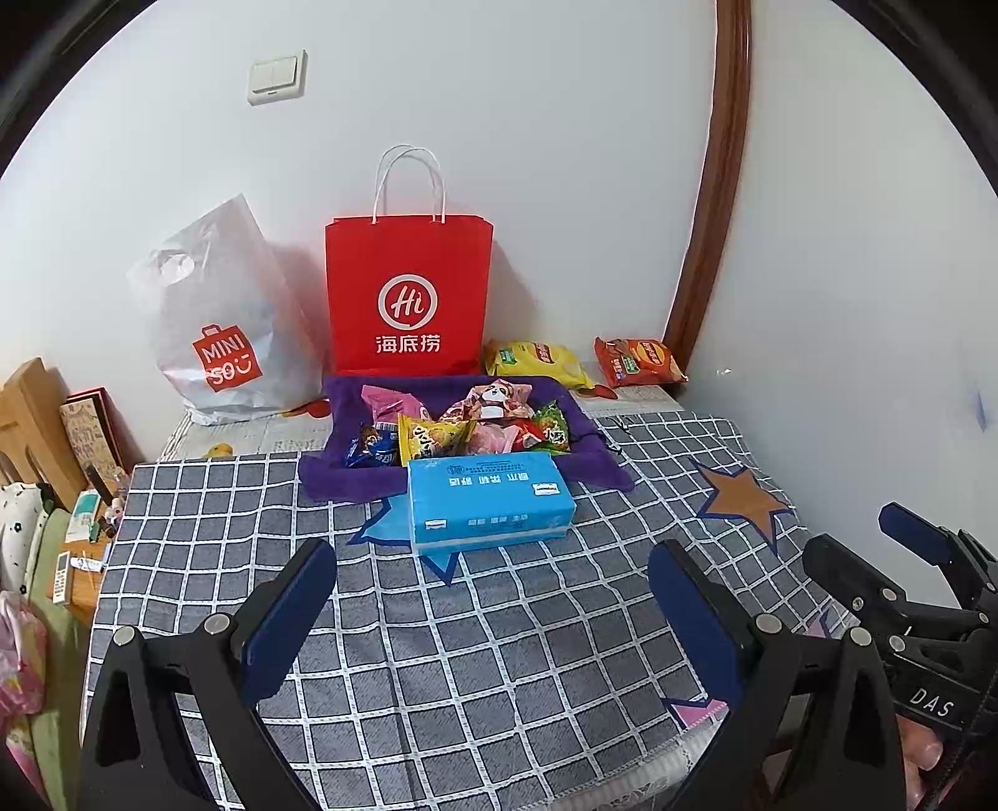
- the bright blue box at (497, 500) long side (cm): 15
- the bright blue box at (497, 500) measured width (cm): 9
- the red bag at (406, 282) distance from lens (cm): 50
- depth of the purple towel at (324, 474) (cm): 38
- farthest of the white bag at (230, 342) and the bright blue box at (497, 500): white bag
